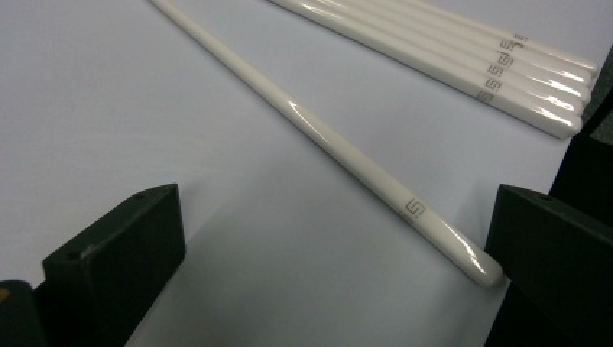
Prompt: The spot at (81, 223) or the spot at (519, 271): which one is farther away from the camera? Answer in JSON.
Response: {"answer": "spot at (81, 223)"}

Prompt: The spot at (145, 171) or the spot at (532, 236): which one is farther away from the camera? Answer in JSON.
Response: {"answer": "spot at (145, 171)"}

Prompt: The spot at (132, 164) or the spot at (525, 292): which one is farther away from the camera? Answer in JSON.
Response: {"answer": "spot at (132, 164)"}

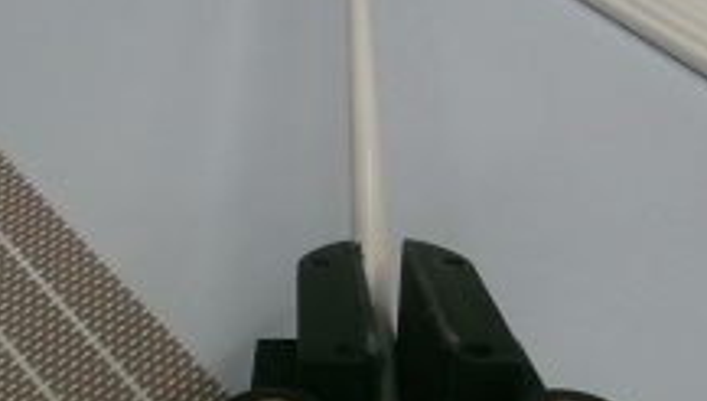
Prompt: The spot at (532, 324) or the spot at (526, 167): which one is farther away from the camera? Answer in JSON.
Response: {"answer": "spot at (526, 167)"}

